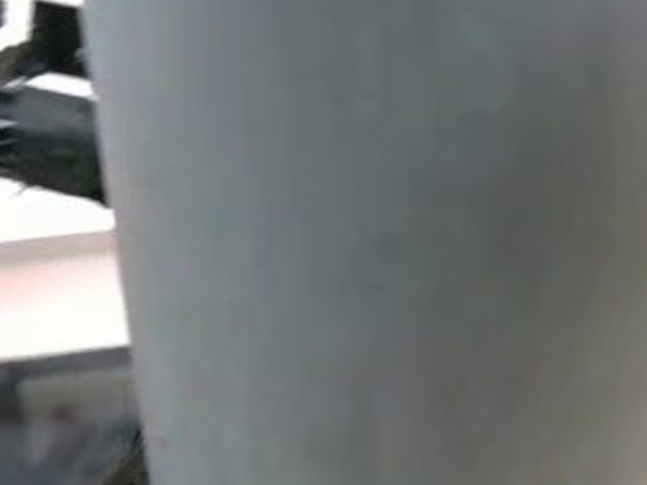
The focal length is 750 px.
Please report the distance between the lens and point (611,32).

1.5 inches.

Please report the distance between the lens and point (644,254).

1.6 inches.

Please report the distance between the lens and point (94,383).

13.0 inches.

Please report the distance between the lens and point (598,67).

1.5 inches.

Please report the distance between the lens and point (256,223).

1.7 inches.

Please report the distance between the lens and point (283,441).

1.9 inches.

